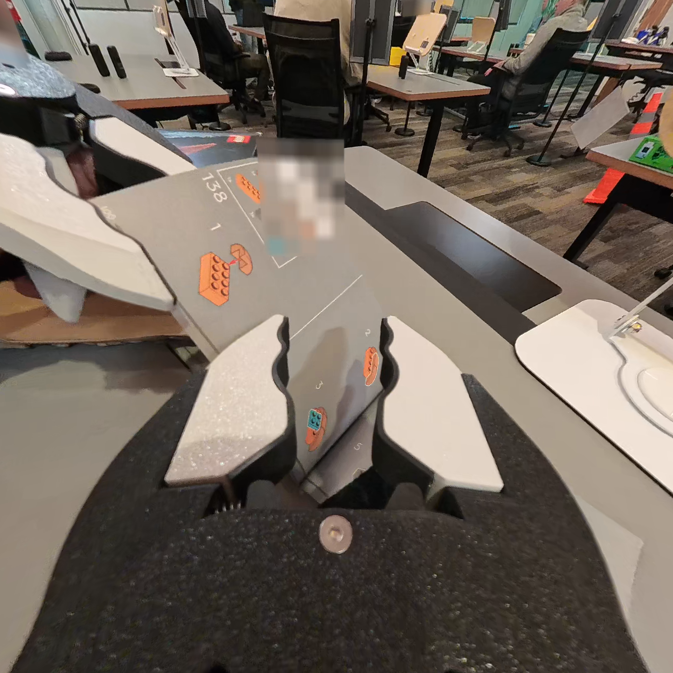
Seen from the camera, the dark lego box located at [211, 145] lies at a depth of 389 millimeters.
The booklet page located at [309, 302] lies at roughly 166 millimeters from the camera.
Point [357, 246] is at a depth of 381 millimeters.
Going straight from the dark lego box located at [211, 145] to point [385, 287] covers 314 millimeters.
